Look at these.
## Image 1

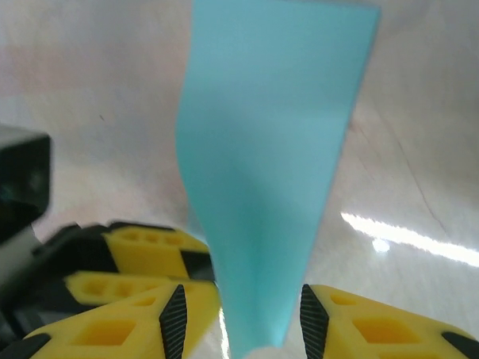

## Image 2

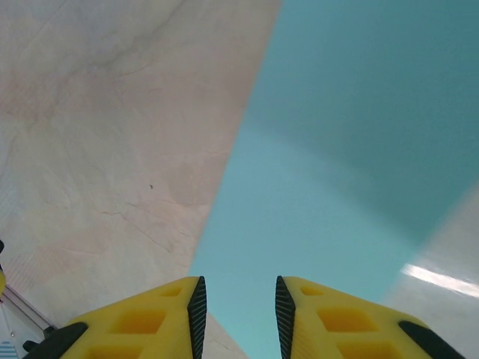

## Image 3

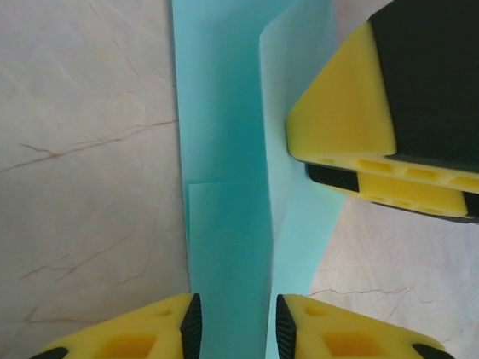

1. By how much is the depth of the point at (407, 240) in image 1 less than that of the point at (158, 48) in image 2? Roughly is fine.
5 cm.
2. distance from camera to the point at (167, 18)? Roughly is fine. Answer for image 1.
17 cm.
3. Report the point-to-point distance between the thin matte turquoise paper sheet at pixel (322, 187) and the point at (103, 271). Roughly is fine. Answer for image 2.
25 cm.
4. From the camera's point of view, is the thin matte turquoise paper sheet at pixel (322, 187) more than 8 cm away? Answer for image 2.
Yes.
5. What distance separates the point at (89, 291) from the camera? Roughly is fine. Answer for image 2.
33 cm.
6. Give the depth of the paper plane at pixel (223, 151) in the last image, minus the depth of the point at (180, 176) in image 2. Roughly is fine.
-8 cm.
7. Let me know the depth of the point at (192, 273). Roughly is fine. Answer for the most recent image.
11 cm.
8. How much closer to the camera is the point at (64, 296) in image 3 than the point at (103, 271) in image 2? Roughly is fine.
21 cm.
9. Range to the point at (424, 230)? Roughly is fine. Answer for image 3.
21 cm.
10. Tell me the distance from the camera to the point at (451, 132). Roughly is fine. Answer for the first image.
10 cm.
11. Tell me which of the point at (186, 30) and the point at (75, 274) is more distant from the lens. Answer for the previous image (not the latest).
The point at (75, 274).
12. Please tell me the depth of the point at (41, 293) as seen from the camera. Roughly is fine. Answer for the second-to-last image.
43 cm.
